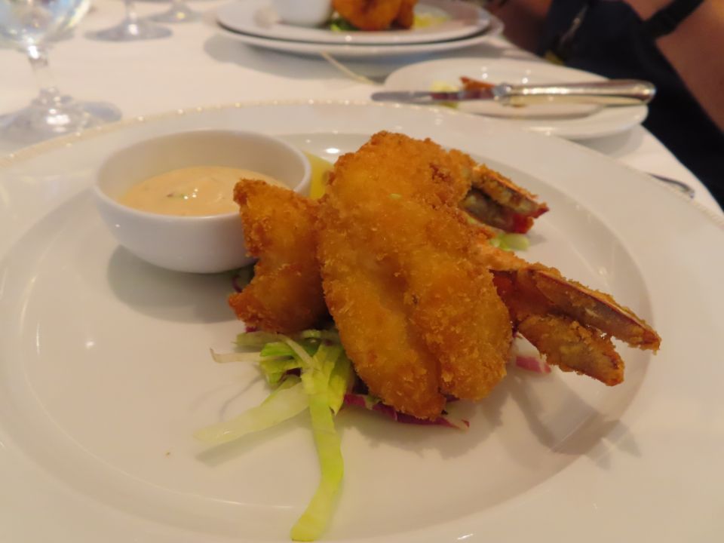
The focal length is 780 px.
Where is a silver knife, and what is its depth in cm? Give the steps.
Location: (537, 93)
Opposite edges: (372, 97), (654, 90)
Apparent span = sqrt((654 - 372)^2 + (97 - 90)^2) = 282 px
Real span ≈ 16.8 cm
Distance from the camera = focal length * real span / apparent span = 780 * 16.8 / 282 = 46.5 cm
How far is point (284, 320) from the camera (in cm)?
31.3
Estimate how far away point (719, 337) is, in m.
0.299
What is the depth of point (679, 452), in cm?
26.2
